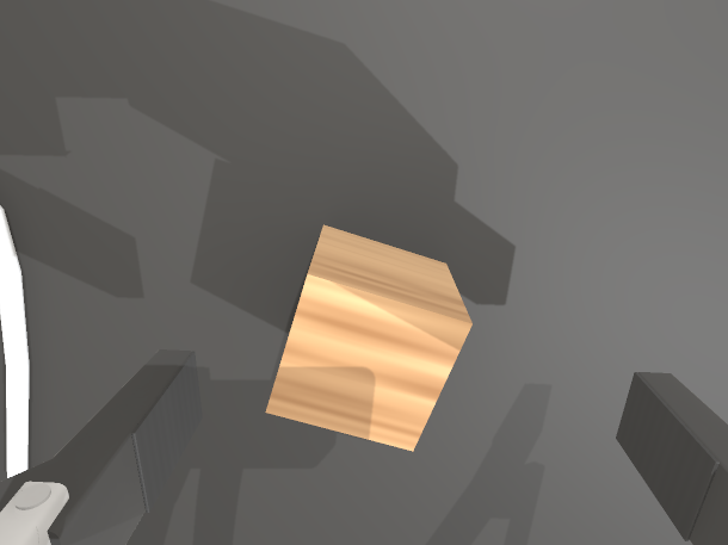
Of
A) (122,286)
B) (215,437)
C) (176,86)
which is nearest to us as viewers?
(176,86)

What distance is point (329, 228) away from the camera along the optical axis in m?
0.14

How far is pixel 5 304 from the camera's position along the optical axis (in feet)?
0.48

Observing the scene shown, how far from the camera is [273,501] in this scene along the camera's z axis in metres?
0.18

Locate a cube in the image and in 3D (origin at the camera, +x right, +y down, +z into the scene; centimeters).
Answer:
(370,341), at (0.2, 1.7, 11.1)

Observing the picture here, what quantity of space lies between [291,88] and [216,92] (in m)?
0.02

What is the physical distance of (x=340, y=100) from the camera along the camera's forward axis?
12.9 cm

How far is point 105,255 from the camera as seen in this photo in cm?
14.7

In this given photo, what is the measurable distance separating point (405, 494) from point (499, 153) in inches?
5.24

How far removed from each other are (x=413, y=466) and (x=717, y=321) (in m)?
0.12

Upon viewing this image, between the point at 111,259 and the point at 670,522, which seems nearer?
the point at 111,259

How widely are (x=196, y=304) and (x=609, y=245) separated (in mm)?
133

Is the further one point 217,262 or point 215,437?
point 215,437

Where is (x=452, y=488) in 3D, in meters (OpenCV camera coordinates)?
(0.035, 0.084, 0.181)

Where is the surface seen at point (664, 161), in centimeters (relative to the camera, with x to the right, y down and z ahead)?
(8.7, -3.2, 13.4)

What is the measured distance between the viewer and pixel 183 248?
146 millimetres

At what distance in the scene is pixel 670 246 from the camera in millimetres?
144

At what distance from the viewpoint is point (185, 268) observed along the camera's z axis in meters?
0.15
